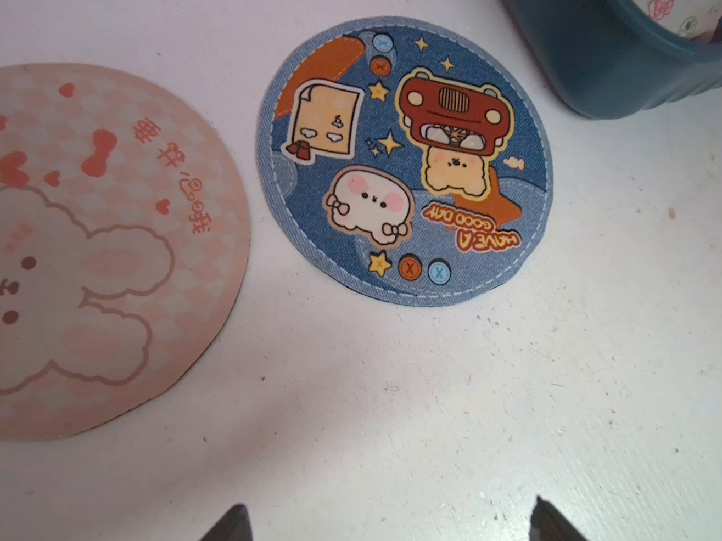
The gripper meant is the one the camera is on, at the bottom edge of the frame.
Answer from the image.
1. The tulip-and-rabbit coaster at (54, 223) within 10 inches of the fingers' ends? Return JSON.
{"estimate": true}
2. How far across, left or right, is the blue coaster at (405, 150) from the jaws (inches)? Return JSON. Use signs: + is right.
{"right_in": 0.5}
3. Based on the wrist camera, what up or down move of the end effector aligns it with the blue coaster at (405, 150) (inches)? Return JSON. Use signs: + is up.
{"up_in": 2.8}
